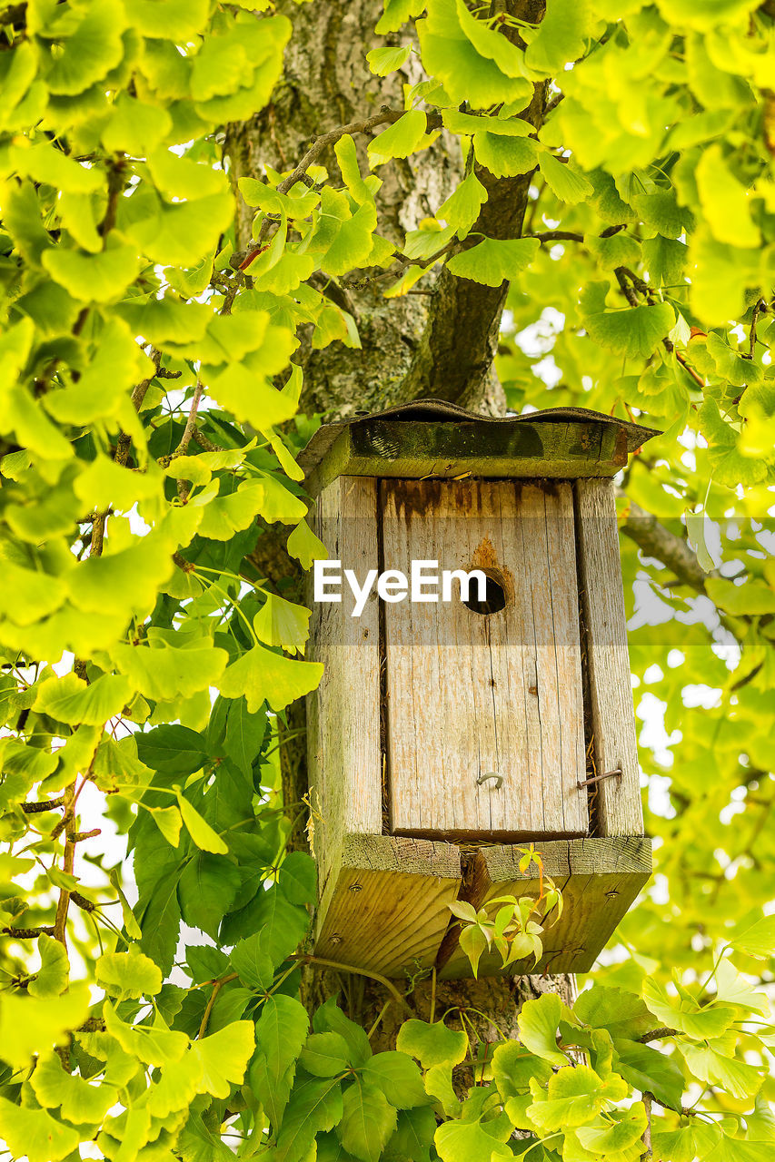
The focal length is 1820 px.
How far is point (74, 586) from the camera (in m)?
0.682
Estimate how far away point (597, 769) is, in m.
0.993
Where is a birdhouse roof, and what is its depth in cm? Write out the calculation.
Pixel: (471, 445)
Edges: (299, 456), (655, 435)
Size in the image = sqrt((655 - 299)**2 + (456 - 435)**2) = 357 px
Actual size ~ 19.7 cm
Distance = focal length * actual size / size in the image = 1820 * 19.7 / 357 = 100.4 cm
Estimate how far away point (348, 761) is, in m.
0.961
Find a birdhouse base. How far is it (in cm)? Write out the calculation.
Pixel: (439, 874)
Edges: (318, 913), (646, 881)
Size in the image = sqrt((646 - 318)**2 + (913 - 881)**2) = 330 px
Actual size ~ 17.4 cm
Distance = focal length * actual size / size in the image = 1820 * 17.4 / 330 = 96.0 cm
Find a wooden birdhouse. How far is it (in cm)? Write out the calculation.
Pixel: (469, 680)
Edges: (469, 973), (473, 415)
Size in the image = sqrt((473 - 469)**2 + (973 - 415)**2) = 558 px
Actual size ~ 30.7 cm
Distance = focal length * actual size / size in the image = 1820 * 30.7 / 558 = 100.1 cm
